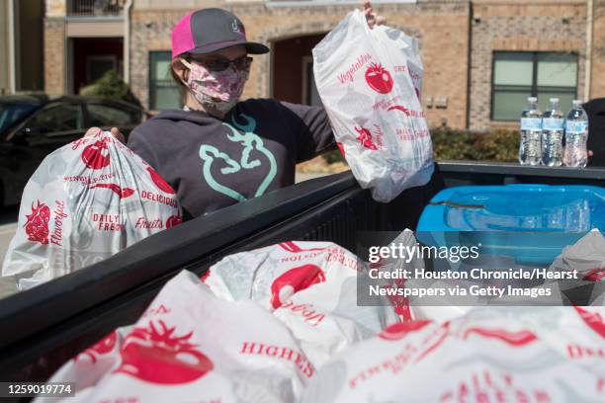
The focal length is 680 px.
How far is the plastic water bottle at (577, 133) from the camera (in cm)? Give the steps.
Edges: (576, 99), (575, 168)
Physical size ≈ 39.6 cm
Size in pixels = sqrt((576 - 575)^2 + (168 - 99)^2) = 69 px
Distance = focal length * physical size / size in pixels = 680 * 39.6 / 69 = 390.3 cm
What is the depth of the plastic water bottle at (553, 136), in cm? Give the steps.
Edges: (553, 97), (553, 166)
Physical size ≈ 39.7 cm
Size in pixels = 166 - 97 = 69 px
Distance = focal length * physical size / size in pixels = 680 * 39.7 / 69 = 391.2 cm
